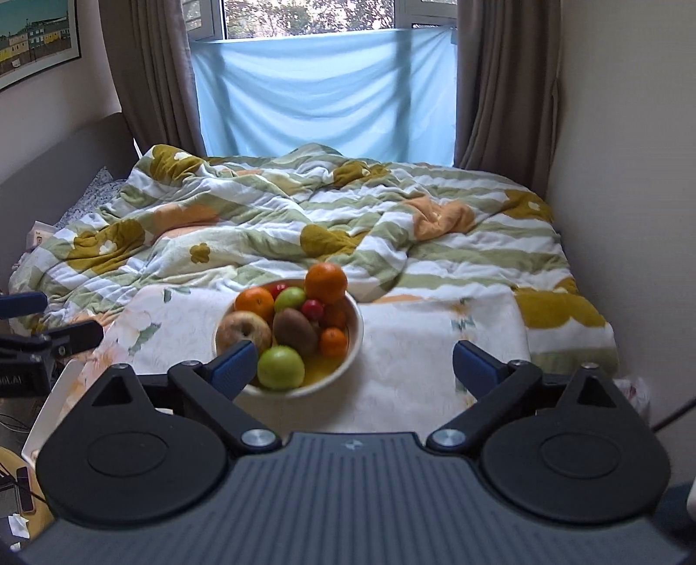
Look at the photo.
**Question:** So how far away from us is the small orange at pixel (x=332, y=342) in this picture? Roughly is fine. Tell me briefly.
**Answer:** Approximately 15 in.

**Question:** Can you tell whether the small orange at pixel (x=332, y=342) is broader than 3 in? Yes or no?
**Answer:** no

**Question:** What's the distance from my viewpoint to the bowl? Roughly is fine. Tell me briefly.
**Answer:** About 15 in.

